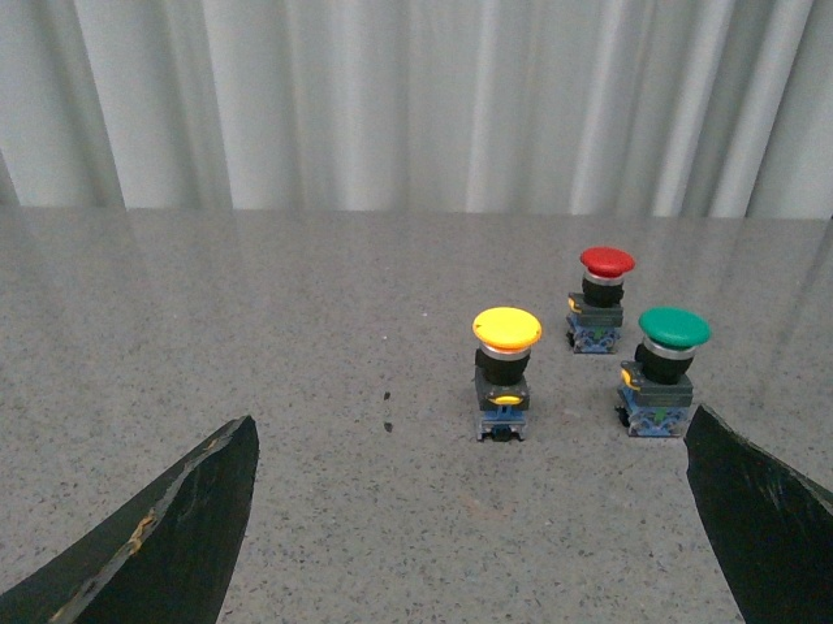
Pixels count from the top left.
The red-capped button at (x=603, y=260) lies roughly 12.2 in from the fingertips.
The green-capped button at (x=674, y=328) lies roughly 9.4 in from the fingertips.
The yellow cap at (x=501, y=328) lies roughly 7.6 in from the fingertips.
